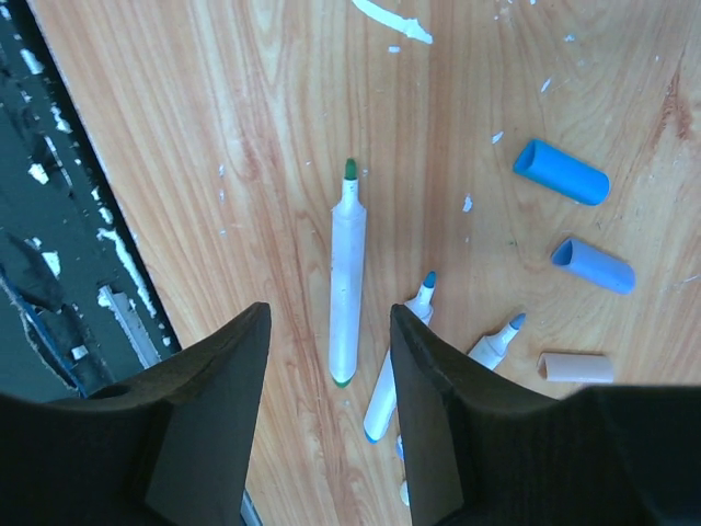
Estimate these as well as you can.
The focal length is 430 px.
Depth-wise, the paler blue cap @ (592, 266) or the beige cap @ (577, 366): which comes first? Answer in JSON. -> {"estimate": "paler blue cap"}
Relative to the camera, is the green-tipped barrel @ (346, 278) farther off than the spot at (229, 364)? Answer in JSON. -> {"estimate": true}
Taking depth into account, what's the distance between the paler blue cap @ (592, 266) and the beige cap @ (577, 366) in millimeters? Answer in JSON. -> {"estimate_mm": 57}
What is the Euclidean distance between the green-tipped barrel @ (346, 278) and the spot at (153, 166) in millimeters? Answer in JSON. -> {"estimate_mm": 86}
